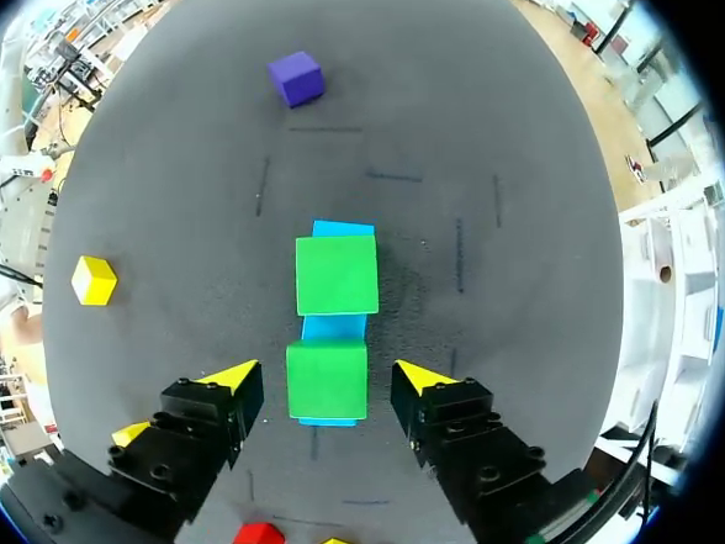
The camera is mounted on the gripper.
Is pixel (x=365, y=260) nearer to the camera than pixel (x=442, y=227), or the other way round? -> pixel (x=365, y=260)
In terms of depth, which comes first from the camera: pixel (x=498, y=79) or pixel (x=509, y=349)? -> pixel (x=509, y=349)
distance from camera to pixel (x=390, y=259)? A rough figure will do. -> approx. 15cm
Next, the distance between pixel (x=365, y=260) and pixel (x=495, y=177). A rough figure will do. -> approx. 13cm
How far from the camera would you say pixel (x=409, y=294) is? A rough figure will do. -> approx. 15cm
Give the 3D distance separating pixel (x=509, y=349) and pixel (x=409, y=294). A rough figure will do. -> approx. 8cm
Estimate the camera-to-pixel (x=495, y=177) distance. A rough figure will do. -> approx. 16cm
